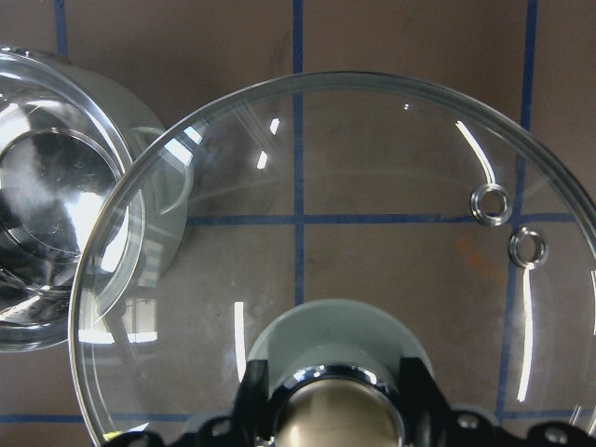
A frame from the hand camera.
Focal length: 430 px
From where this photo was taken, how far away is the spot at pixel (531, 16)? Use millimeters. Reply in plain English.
The spot at pixel (531, 16) is at a depth of 433 millimeters.

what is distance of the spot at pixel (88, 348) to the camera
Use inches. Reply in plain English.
Relative to the camera, the spot at pixel (88, 348) sits at a depth of 7.9 inches.

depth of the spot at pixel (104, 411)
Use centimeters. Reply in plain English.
From the lens, the spot at pixel (104, 411) is about 20.2 centimeters away.

